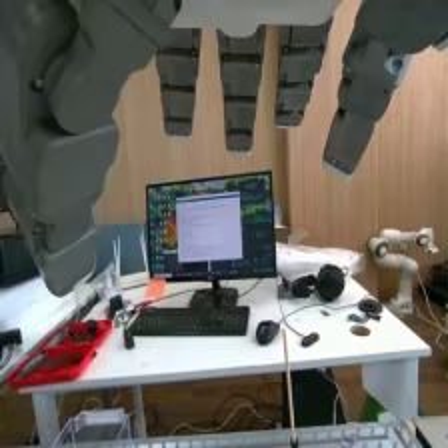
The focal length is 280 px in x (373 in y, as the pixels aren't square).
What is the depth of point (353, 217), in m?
2.647
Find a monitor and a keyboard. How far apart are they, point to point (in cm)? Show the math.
Monitor: pixel (215, 229), depth ≈ 113.6 cm
Keyboard: pixel (153, 321), depth ≈ 104.0 cm
Difference in the image plane ≈ 35.0 cm
Depth difference = 113.6 - 104.0 = 9.6 cm
Total distance = √(difference in the image plane² + depth difference²) = √(35.0² + 9.6²) = 36.3 cm
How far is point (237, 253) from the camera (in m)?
1.121
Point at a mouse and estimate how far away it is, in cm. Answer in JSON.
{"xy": [267, 331], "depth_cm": 87.2}
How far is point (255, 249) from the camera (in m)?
1.108
